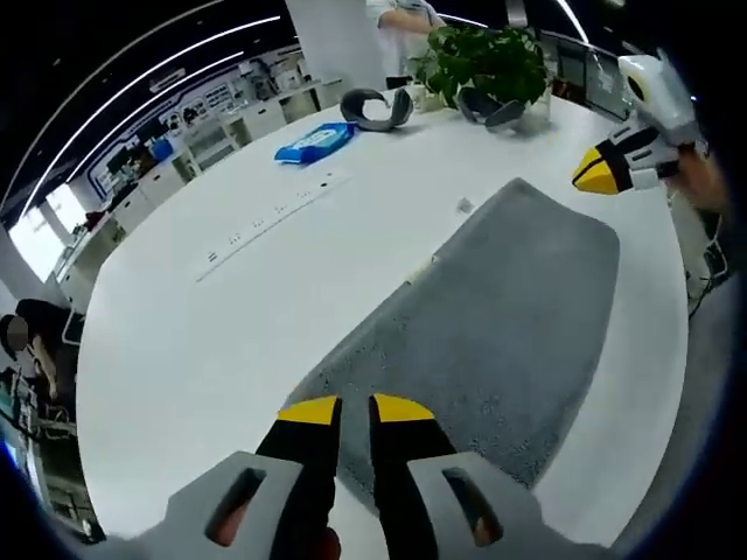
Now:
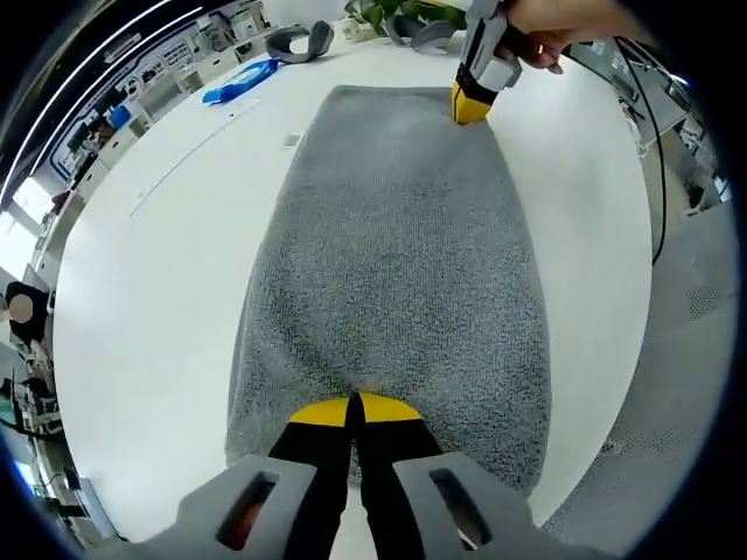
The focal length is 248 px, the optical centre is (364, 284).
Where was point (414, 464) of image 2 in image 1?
on the gripper
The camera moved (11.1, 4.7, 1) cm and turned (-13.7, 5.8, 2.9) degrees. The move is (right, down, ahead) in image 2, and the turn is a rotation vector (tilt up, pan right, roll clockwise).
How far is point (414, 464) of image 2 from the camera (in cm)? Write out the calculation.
Match in image 1: it moves with the camera, so can't triangulate
Estimated depth ≈ 5.6 cm
